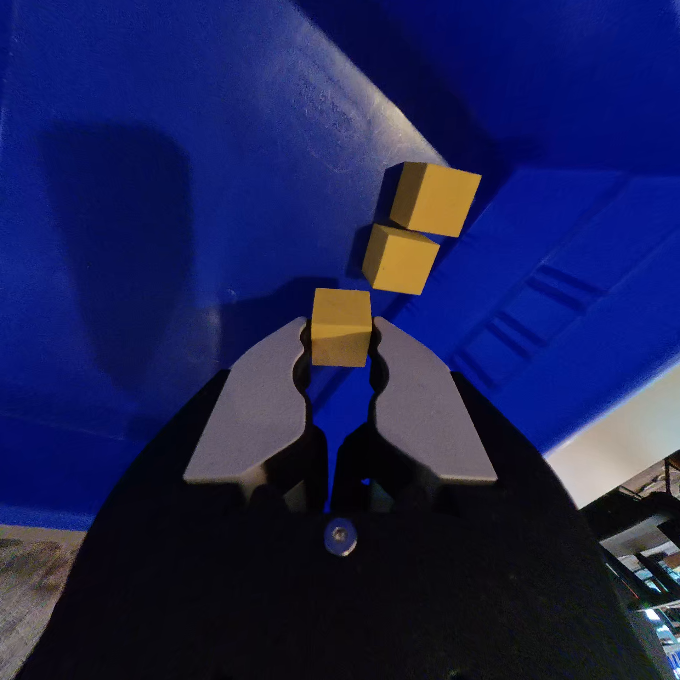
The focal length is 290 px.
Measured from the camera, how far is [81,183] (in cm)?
11.5

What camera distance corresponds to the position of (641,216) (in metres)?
0.094

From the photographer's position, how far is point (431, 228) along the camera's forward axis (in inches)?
4.85

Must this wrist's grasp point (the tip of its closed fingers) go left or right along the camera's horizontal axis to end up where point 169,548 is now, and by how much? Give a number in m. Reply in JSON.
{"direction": "left", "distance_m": 0.029}

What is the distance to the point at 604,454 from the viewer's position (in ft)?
1.092

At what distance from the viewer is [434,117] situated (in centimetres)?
12.4

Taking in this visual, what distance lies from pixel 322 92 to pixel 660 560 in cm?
242.9

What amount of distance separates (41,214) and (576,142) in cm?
21.1

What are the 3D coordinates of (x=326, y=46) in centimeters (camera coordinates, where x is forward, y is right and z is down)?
(10.7, -0.5, -11.0)

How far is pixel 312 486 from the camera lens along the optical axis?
19.1 centimetres

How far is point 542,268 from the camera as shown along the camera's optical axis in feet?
0.375

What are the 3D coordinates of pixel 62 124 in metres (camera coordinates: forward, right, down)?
(0.105, -0.102, -0.079)

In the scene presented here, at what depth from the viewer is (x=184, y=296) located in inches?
5.80

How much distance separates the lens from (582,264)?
103mm

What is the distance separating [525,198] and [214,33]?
5.47 inches

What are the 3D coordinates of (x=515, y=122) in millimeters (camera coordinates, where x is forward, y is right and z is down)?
(113, 70, -86)

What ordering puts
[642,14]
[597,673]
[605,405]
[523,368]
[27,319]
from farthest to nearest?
[27,319]
[523,368]
[605,405]
[642,14]
[597,673]

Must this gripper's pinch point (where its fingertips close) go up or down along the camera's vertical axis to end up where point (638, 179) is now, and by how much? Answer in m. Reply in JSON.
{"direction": "up", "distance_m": 0.047}

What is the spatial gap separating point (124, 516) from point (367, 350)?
0.305 feet

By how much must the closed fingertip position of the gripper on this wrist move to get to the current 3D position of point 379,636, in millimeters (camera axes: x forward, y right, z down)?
(-105, 6, 49)

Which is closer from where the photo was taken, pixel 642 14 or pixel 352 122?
pixel 642 14

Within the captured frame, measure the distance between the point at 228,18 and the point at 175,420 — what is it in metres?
0.134

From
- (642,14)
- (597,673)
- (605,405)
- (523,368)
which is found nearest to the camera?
(597,673)

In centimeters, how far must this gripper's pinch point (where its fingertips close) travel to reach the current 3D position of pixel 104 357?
13.2

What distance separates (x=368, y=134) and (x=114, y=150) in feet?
0.336

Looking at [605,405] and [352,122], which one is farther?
[352,122]

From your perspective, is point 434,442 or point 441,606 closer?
point 441,606
